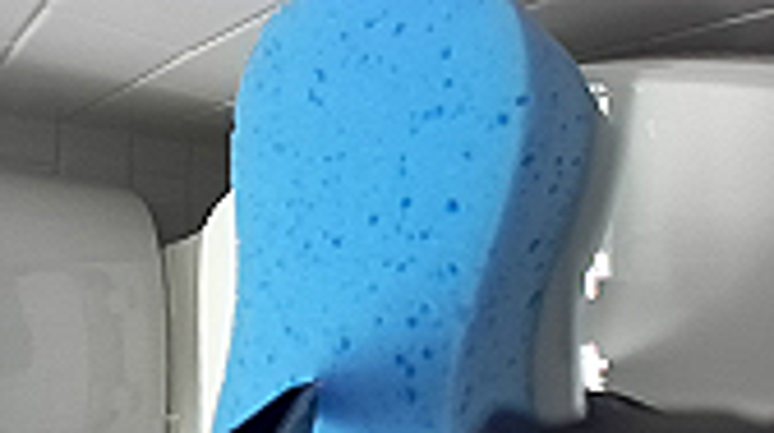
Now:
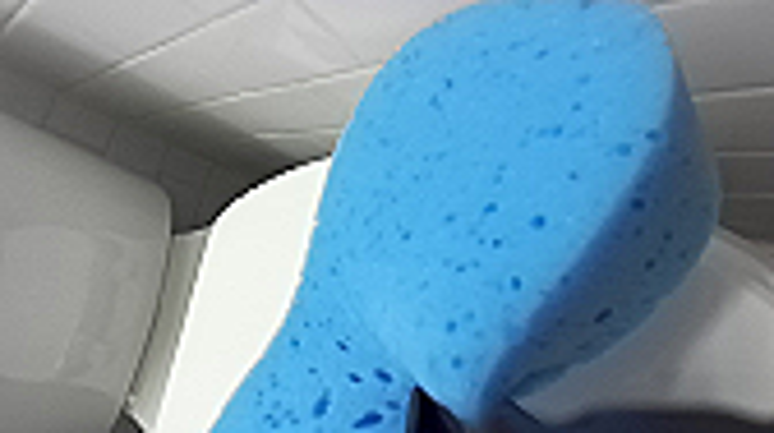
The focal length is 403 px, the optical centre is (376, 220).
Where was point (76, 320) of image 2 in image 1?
[80, 375]
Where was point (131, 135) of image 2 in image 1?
[85, 136]
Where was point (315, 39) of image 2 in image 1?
out of view
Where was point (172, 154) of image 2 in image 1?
[141, 145]
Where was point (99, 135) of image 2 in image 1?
[47, 145]
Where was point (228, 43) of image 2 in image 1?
out of view
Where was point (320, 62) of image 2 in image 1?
out of view
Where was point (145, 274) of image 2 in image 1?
[145, 301]
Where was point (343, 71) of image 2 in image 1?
out of view
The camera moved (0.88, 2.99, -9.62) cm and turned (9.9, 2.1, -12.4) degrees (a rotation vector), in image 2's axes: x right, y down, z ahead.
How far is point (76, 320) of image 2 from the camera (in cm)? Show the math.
In image 1: (80, 375)
Lens distortion: small
With the camera's turn undone = (80, 375) rotated by (-9.9, -2.1, 12.4) degrees = (-4, 388)
Disparity in x = -4 − 76 = -80 px
Pixels from centre = -4 − 376 = -380 px
Depth = (focal length × move right − pixels from centre × move ahead) ÷ disparity = (403 × 0.88 − (-380) × (-9.62)) ÷ (-80) = (354.64 − 3655.6) ÷ (-80) = -3300.96 ÷ (-80) = 41.3 cm
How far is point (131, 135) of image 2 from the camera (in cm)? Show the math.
In image 1: (85, 136)
Lens distortion: small
With the camera's turn undone = (85, 136) rotated by (-9.9, -2.1, 12.4) degrees = (90, 144)
Disparity in x = 90 − 131 = -41 px
Pixels from centre = 90 − 376 = -286 px
Depth = (focal length × move right − pixels from centre × move ahead) ÷ disparity = (403 × 0.88 − (-286) × (-9.62)) ÷ (-41) = (354.64 − 2751.32) ÷ (-41) = -2396.68 ÷ (-41) = 58.5 cm
